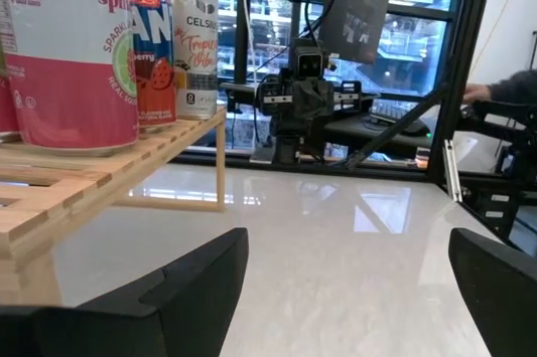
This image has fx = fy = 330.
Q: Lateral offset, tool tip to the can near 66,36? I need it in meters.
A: Close to 0.150 m to the left.
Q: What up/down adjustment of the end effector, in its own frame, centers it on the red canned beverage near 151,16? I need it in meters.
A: You'd move 0.093 m up.
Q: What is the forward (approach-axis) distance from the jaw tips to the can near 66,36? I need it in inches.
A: Around 3.9 in forward.
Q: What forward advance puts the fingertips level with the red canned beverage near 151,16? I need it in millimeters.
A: Around 187 mm to go.
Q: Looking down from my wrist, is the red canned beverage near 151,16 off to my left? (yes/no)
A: yes
